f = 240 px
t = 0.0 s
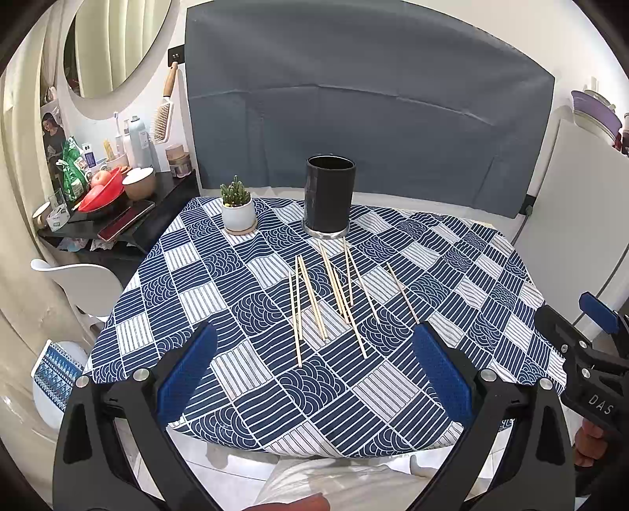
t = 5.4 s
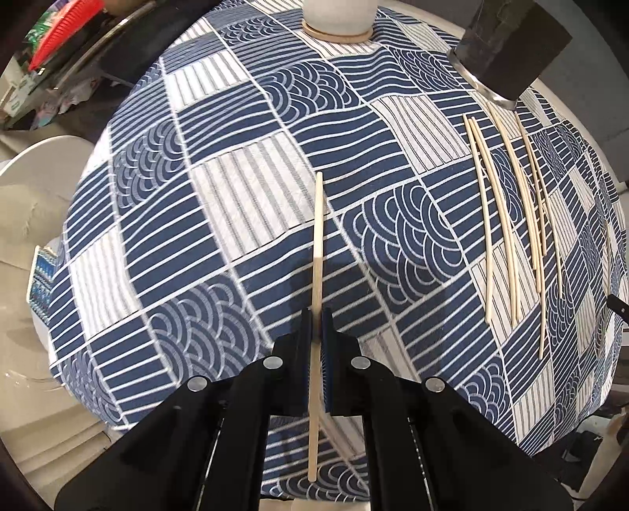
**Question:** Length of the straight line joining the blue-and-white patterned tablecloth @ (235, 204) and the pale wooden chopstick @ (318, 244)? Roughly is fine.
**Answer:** Close to 0.05m.

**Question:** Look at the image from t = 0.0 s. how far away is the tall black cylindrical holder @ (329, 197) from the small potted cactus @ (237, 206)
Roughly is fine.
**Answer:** Estimated: 0.20m.

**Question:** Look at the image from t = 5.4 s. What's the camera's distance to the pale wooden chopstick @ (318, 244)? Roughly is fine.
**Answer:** The pale wooden chopstick @ (318, 244) sits about 0.13m away.

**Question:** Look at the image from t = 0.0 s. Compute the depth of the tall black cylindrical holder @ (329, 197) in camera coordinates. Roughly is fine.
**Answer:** Around 0.48m.

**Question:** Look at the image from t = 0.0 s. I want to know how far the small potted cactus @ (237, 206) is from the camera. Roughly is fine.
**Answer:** It's about 0.49m away.

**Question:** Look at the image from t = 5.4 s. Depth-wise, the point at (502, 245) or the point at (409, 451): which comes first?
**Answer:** Closer: the point at (409, 451)

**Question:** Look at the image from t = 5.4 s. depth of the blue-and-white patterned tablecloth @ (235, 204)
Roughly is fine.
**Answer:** I'd say 0.13m.

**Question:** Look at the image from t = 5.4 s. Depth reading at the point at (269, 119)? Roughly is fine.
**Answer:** I'd say 0.14m.

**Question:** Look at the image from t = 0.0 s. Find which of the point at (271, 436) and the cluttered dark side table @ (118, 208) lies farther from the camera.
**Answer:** It's the cluttered dark side table @ (118, 208).

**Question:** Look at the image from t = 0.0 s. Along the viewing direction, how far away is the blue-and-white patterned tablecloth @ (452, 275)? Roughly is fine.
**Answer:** It's roughly 0.47m from the lens.

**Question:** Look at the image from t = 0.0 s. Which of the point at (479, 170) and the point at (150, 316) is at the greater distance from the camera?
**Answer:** I think the point at (479, 170).

